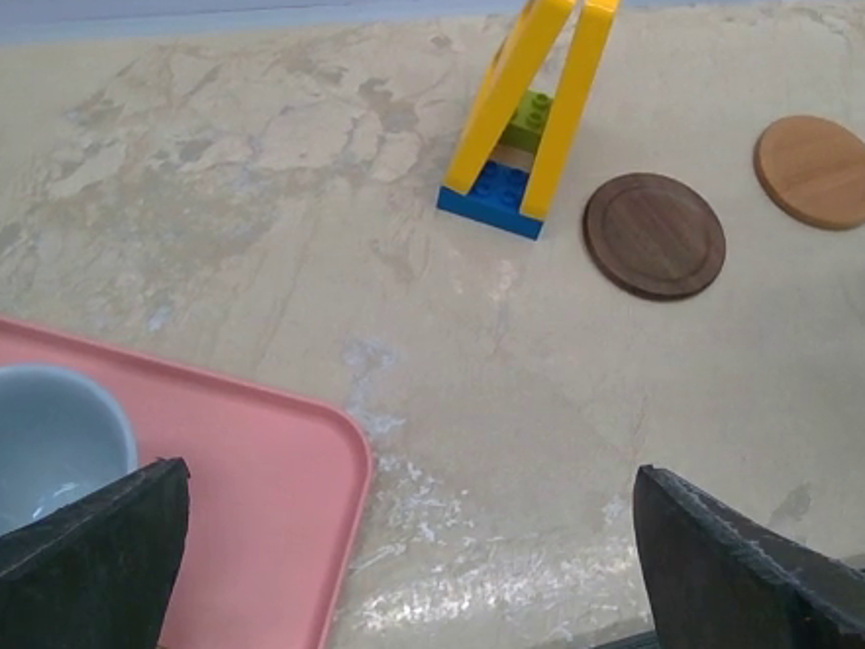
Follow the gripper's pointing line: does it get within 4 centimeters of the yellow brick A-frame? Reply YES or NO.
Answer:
NO
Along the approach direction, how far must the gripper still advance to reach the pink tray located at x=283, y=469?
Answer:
Approx. 13.2 centimeters.
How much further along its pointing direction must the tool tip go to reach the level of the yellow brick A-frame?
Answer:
Approximately 27.0 centimeters.
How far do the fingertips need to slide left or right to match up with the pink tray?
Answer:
Probably 7.5 centimeters to the left.
